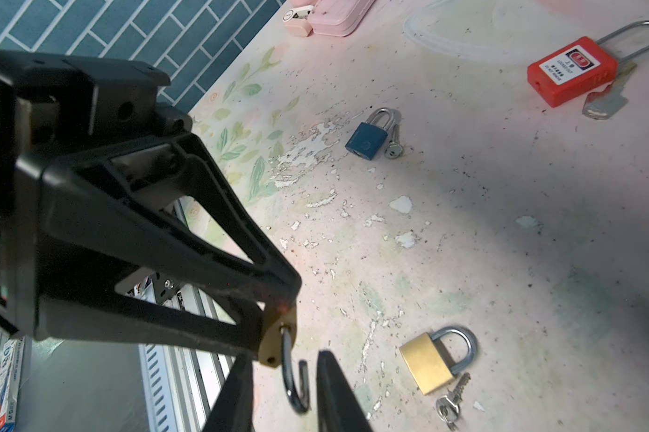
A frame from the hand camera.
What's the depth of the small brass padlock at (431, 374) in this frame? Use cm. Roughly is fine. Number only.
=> 24
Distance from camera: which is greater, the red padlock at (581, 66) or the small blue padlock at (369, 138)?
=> small blue padlock
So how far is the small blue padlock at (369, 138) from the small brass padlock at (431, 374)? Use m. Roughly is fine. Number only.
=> 0.22
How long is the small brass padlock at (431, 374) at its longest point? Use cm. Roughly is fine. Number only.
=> 5
